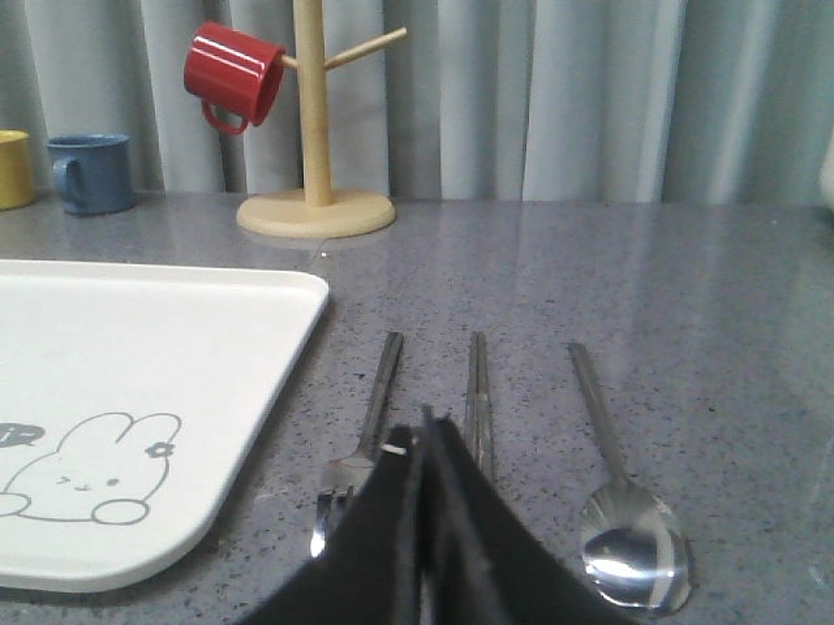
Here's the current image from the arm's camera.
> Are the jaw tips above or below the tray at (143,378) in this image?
below
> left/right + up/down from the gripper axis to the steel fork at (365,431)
left: 25 mm and down: 84 mm
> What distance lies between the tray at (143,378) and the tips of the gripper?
~257 mm
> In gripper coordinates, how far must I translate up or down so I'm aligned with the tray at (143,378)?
down: 84 mm
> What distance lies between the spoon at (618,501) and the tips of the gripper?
~160 mm
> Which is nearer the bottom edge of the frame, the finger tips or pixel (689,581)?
pixel (689,581)
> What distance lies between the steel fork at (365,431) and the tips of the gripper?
~171 mm
